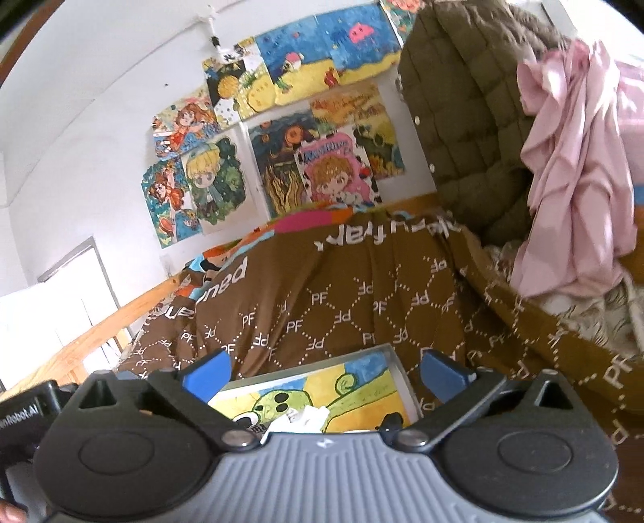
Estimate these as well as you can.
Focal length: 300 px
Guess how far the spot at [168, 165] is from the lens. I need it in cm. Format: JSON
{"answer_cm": 111.1}
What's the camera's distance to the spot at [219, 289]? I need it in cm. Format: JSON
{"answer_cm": 74.7}
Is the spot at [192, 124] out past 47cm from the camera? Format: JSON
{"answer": true}
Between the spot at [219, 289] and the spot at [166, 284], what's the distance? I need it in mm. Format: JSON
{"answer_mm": 370}
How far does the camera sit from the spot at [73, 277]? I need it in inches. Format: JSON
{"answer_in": 55.2}
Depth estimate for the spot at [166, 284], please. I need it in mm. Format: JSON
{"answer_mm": 969}
